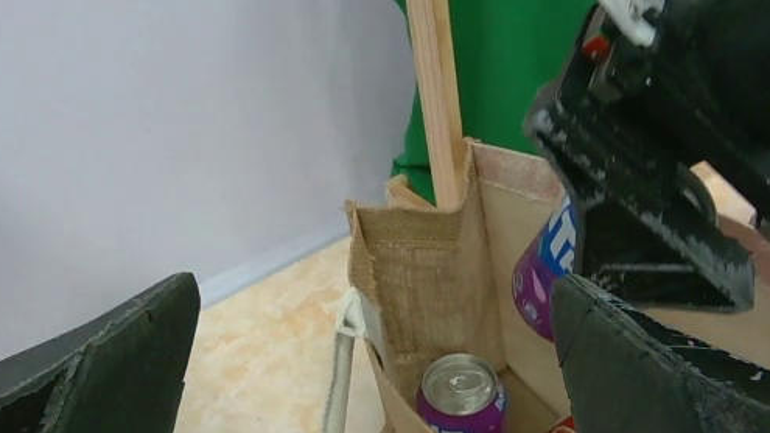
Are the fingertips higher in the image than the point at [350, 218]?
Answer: No.
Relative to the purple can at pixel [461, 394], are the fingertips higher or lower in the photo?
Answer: The fingertips are higher in the photo.
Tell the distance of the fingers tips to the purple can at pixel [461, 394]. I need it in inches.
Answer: Looks like 12.1 in.
